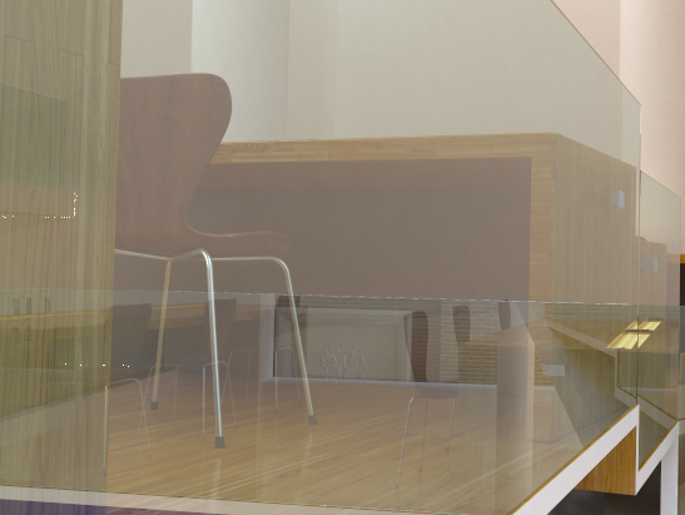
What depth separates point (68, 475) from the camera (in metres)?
0.59

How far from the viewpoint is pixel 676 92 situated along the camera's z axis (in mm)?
6542

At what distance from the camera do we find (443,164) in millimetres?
1210

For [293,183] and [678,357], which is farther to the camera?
[678,357]

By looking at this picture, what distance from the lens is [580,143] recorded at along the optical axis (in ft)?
6.58

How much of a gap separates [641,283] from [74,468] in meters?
2.47

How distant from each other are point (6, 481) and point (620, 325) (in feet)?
7.02

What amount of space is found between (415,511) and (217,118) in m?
0.56

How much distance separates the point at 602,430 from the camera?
230cm

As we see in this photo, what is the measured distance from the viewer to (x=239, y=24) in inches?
29.8

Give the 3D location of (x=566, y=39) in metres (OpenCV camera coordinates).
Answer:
(0.38, -0.37, 1.86)

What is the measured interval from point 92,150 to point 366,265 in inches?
16.8

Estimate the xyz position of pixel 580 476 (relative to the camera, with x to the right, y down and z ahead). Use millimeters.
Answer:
(435, 400, 2031)

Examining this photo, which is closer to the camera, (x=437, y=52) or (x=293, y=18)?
(x=293, y=18)

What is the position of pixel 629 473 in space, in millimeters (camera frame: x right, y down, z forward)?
(721, 541, 2788)

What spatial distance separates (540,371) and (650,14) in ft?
17.5

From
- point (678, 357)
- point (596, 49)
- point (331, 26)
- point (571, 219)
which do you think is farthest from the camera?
point (596, 49)

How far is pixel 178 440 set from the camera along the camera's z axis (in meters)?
0.69

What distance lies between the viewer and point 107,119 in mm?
613

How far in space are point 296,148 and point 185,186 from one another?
0.17m

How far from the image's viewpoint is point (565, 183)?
1873mm

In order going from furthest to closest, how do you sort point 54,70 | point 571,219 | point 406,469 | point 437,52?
point 571,219, point 437,52, point 406,469, point 54,70

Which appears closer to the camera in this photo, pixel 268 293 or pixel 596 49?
pixel 268 293
